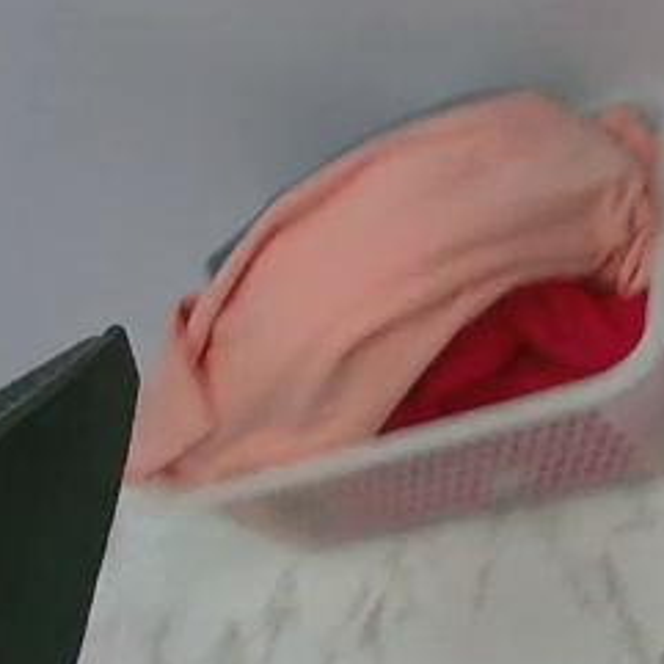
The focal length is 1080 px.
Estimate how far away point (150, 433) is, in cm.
60.7
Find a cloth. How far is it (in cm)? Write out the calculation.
Location: (381, 254)
Endpoints: (316, 170), (425, 369)
Span in the image = sqrt((425 - 316)^2 + (369 - 170)^2) = 227 px
Real span ≈ 11.8 cm
Depth = focal length * real span / span in the image = 1080 * 11.8 / 227 = 56.1 cm
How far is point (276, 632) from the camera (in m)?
0.618
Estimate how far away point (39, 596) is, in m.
0.115
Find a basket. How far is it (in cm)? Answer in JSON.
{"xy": [602, 428], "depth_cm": 50.8}
